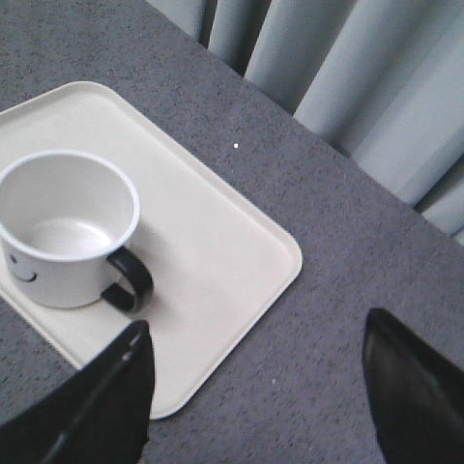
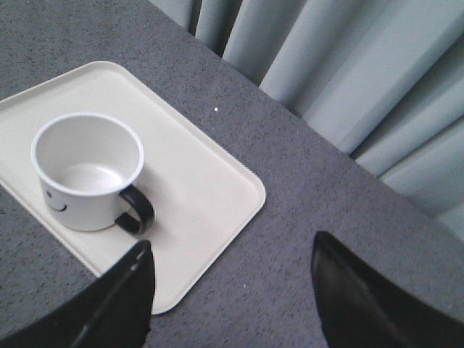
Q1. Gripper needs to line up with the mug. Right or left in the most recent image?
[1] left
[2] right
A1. 1

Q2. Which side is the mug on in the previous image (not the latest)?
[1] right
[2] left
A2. 2

